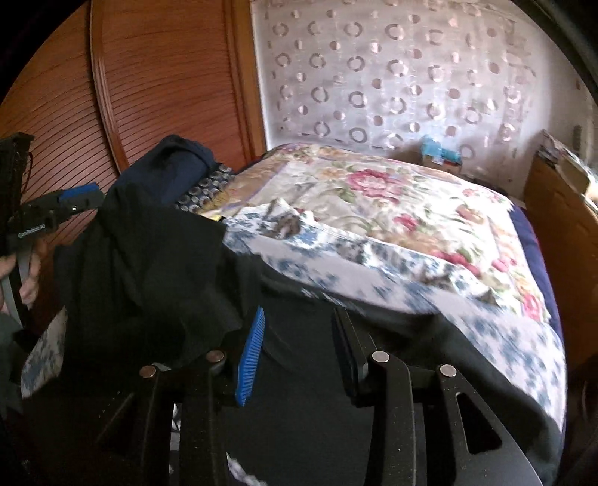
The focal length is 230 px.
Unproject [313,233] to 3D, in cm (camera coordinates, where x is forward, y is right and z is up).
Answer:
(61.7, 4.4, 6.6)

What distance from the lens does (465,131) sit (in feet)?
3.779

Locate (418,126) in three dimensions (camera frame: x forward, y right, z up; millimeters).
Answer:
(1340, 866, 940)

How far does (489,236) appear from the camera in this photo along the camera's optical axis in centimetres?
59.4

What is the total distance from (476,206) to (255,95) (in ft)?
5.993

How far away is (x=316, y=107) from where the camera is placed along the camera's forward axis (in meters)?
1.609

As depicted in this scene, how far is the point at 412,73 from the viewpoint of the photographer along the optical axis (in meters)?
1.099

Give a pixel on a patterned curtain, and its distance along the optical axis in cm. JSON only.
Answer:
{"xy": [392, 75], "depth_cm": 117.3}

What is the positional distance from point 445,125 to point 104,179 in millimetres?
1926

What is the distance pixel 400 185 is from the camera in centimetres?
84.0

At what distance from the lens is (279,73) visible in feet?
4.988

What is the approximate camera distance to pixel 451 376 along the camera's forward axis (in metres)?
0.059

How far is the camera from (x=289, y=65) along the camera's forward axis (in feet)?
4.720

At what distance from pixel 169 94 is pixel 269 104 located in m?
1.334

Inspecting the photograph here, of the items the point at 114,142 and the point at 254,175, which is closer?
the point at 114,142

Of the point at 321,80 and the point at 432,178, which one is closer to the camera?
the point at 432,178

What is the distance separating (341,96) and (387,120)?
388mm

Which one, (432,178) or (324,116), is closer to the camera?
(432,178)
